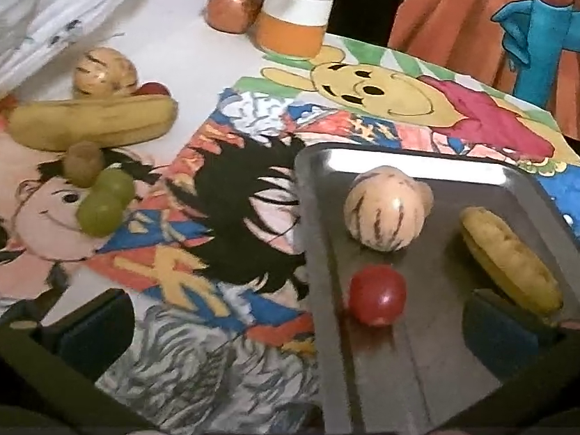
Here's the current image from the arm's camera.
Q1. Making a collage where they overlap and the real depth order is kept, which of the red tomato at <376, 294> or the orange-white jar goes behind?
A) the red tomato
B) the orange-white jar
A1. B) the orange-white jar

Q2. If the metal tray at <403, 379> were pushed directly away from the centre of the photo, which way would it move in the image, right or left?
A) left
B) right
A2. B) right

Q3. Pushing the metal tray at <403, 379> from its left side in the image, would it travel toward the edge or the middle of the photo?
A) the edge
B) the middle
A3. A) the edge

